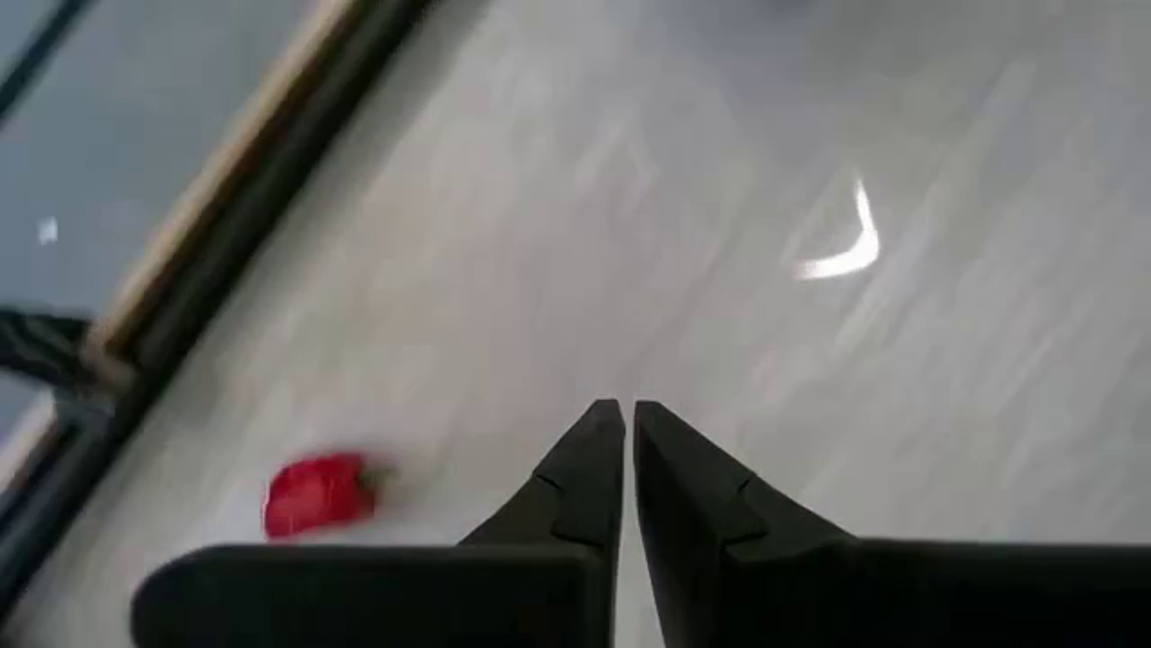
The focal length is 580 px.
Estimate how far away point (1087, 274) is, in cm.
19.1
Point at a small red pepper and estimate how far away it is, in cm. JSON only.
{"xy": [321, 492], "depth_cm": 18.8}
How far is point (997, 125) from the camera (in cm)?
19.9
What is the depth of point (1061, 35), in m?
0.200
